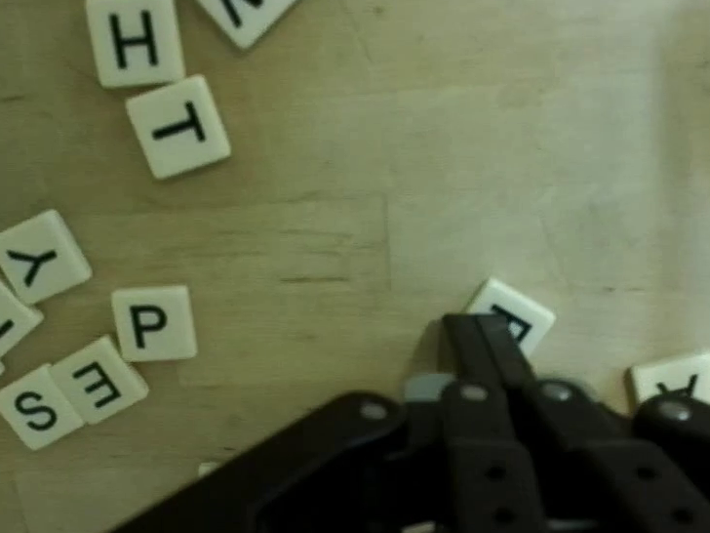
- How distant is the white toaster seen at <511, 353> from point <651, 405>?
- There isn't a white toaster in this view.
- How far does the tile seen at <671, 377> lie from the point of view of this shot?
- 17.4cm or so.
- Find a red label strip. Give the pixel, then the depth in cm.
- This photo doesn't show any red label strip.
